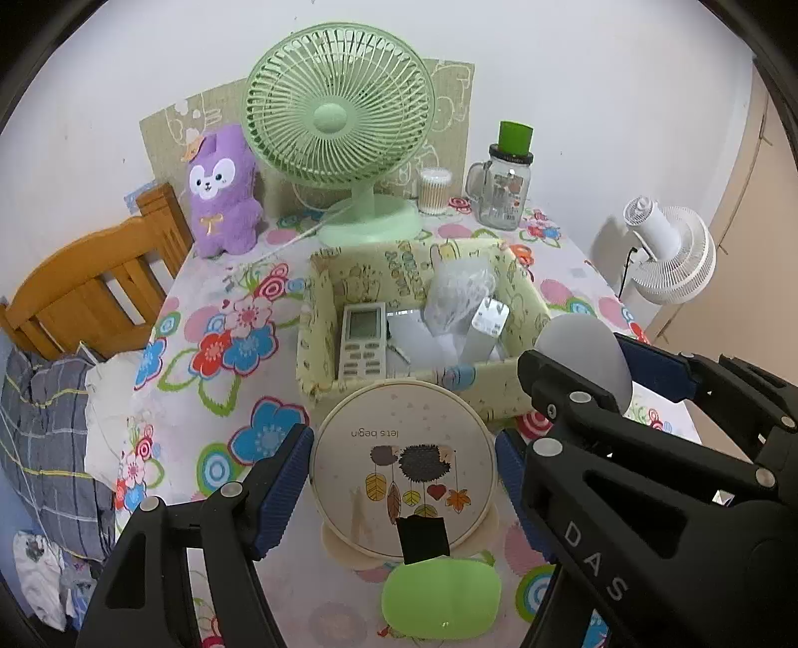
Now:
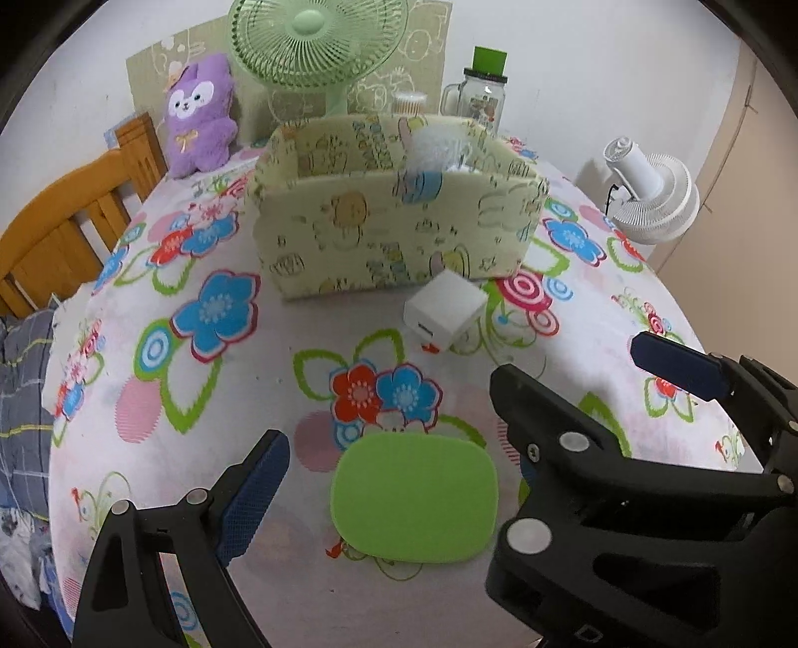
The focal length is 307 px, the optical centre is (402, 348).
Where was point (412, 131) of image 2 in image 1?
[444, 259]
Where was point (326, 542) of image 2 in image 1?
[377, 627]
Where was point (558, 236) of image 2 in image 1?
hidden
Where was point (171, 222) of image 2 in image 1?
[207, 321]
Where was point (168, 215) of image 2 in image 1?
[203, 309]
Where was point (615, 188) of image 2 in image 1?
[634, 251]
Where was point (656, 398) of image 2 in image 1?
hidden
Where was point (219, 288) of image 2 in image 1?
[269, 418]
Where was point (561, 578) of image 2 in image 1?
on the gripper
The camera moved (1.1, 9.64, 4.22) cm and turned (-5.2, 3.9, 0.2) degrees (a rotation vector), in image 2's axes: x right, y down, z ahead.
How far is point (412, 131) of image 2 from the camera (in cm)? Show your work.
In image 1: (444, 259)
Lens distortion: too large to triangulate
Estimated depth ≈ 24.7 cm
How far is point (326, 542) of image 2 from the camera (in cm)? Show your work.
In image 1: (377, 627)
Lens distortion: too large to triangulate
Estimated depth ≈ 14.0 cm
